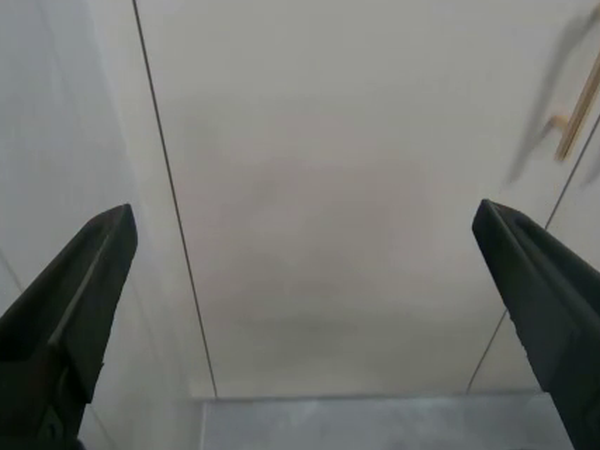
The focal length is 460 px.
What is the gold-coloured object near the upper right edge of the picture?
It is a handle mounted on a pale cabinet door.

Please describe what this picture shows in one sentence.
The picture shows two dark gripper fingers in front of pale, smooth cabinet doors, with a gold-coloured handle at the upper right and a grey surface along the bottom.

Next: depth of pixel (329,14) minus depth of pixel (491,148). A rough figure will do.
-4 inches

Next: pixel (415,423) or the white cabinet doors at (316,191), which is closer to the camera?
the white cabinet doors at (316,191)

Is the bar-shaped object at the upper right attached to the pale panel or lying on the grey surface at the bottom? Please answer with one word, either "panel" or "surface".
Panel

